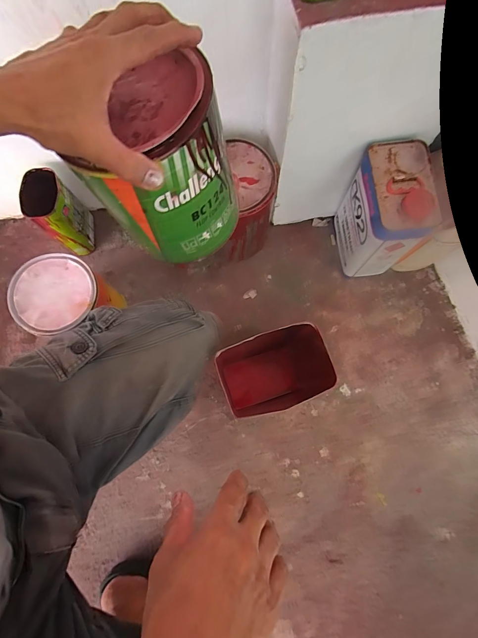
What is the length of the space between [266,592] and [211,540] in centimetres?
5.5

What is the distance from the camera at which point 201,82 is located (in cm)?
28.2

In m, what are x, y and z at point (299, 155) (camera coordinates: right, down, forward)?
(0.109, -0.297, 0.570)

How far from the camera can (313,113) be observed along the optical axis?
49.2 centimetres

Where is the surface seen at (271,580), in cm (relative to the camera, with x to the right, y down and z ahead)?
(2.6, 20.5, 24.6)

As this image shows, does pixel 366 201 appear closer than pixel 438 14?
No

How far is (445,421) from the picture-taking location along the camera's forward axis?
678 millimetres

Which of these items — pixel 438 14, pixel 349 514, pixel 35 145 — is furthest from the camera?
pixel 349 514

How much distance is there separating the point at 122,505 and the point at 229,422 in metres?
0.270

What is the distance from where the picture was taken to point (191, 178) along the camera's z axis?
31.0 centimetres

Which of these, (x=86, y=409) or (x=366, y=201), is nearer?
(x=86, y=409)

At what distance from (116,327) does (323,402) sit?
0.463 m

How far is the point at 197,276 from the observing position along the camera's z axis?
749 mm

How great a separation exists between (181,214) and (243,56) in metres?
0.337

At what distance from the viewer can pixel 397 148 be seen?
548mm

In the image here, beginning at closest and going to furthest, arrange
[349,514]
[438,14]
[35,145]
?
[438,14]
[35,145]
[349,514]

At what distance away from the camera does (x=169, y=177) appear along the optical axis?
29.0cm

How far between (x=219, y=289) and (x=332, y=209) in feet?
1.072

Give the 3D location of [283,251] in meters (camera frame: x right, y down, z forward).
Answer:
(0.107, -0.164, 0.761)

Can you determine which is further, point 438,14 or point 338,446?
point 338,446

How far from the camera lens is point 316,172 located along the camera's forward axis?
0.616 meters

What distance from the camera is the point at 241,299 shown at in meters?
0.742

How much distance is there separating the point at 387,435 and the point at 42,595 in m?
0.627
